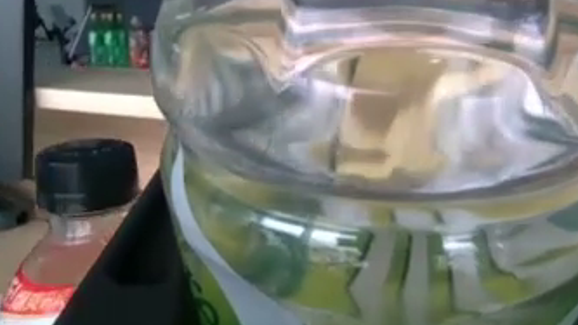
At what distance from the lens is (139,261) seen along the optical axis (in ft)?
0.308

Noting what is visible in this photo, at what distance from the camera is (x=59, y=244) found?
0.624 ft

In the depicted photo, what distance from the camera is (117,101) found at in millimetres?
494

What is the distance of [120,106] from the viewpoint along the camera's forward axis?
19.43 inches

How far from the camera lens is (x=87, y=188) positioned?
18.2 centimetres

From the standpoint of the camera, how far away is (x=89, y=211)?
0.184 meters

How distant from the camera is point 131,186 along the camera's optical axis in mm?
191

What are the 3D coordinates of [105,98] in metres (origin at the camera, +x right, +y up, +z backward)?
(-0.158, 0.056, -0.500)

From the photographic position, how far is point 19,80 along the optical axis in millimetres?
528

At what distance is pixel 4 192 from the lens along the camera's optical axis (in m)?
0.735
